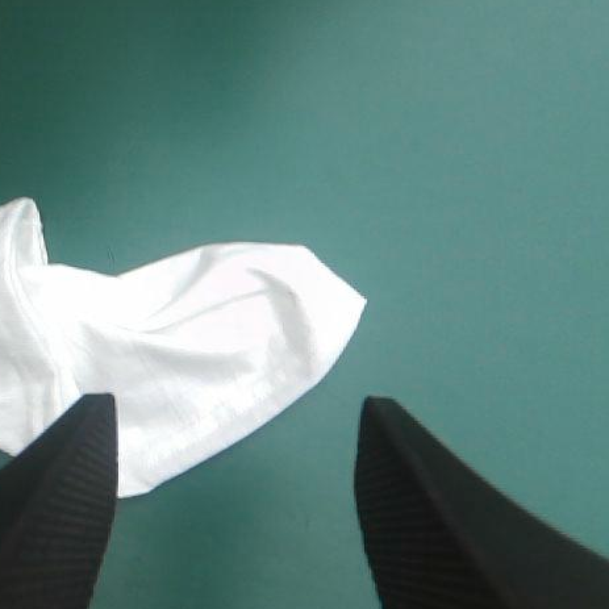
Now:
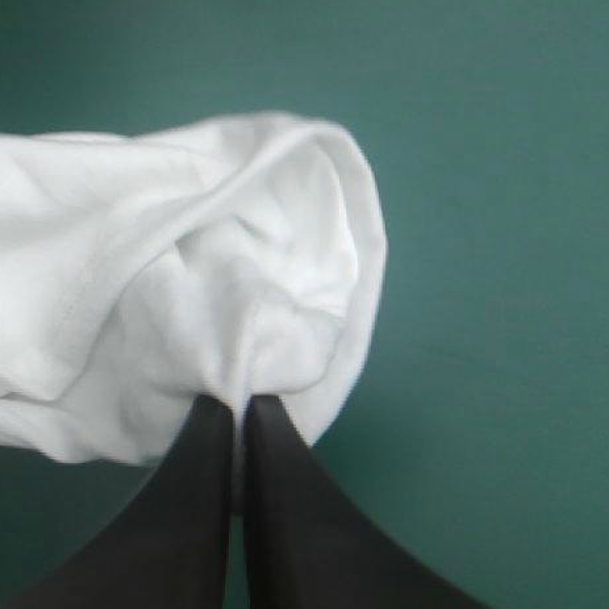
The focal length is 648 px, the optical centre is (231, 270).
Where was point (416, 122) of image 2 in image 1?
[431, 257]
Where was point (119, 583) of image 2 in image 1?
on the gripper
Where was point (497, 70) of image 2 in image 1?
[478, 235]
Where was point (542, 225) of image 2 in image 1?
[497, 325]
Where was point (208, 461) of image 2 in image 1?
on the gripper
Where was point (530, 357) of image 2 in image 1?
[485, 399]
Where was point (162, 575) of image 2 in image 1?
on the gripper
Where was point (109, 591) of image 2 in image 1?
on the gripper
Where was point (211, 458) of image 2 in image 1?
on the gripper
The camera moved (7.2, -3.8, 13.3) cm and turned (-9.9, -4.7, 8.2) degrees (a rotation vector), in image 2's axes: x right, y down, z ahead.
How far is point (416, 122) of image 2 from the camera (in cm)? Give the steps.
Same point in image 1: (431, 257)
Lens distortion: small
Without the rotation = (431, 257) rotated by (9.9, 4.7, -8.2) degrees = (484, 108)
Parallax in x = 484 − 416 = 68 px
Pixels from centre = 484 − 231 = 253 px
Depth = (focal length × move right − pixels from centre × move ahead) / parallax = (648 × 7.2 − 253 × 13.3) / 68 = (4665.6 − 3364.9) / 68 = 1300.7 / 68 = 19.1 cm
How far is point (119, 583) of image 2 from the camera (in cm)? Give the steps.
Same point in image 1: it moves with the camera, so can't triangulate
Depth by eye ≈ 6.4 cm
